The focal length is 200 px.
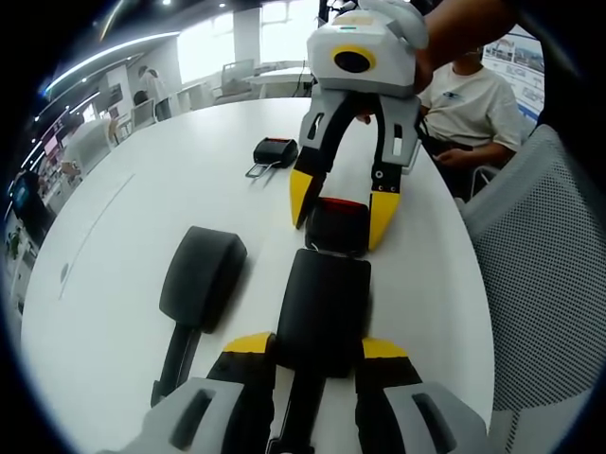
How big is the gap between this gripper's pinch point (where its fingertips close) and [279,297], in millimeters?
40

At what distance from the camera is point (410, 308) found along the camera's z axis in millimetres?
133

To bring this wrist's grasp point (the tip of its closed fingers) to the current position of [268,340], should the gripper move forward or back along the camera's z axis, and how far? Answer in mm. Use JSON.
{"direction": "back", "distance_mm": 21}

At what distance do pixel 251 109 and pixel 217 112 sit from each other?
0.402 feet

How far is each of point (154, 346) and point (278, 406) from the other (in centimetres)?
10.4

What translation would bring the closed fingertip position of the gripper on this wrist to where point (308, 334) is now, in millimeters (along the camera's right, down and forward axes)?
(-5, -13, -22)

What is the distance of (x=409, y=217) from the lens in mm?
191

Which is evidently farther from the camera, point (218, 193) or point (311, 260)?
point (218, 193)

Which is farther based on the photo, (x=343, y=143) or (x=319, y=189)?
(x=343, y=143)

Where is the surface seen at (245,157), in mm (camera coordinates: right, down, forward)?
(-94, -123, 256)

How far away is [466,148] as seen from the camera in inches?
23.34

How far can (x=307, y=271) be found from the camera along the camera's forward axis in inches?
4.46

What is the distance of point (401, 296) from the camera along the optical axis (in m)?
0.139

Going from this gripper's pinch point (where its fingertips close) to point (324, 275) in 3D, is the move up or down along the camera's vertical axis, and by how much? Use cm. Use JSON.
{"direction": "up", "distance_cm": 4.0}

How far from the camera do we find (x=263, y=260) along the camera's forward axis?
0.513 feet

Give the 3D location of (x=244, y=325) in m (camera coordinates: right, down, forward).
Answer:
(-0.046, 0.056, 0.124)

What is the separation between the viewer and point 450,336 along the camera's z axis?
0.384 feet

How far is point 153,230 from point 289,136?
24.8 centimetres

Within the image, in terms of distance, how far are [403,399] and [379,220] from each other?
4.95 inches

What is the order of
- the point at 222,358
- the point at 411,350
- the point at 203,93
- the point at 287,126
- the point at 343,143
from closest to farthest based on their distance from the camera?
the point at 222,358 → the point at 411,350 → the point at 343,143 → the point at 287,126 → the point at 203,93

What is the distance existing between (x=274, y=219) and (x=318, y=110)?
11.1 cm

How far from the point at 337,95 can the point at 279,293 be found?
0.569 feet

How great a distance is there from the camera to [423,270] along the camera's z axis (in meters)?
0.152

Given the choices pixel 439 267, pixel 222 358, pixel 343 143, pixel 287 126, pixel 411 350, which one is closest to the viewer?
pixel 222 358

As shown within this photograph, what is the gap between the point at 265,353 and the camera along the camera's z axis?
84mm

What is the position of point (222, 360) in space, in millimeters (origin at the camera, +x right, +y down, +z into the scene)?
(-41, 55, 76)

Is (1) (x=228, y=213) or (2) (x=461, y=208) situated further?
(2) (x=461, y=208)
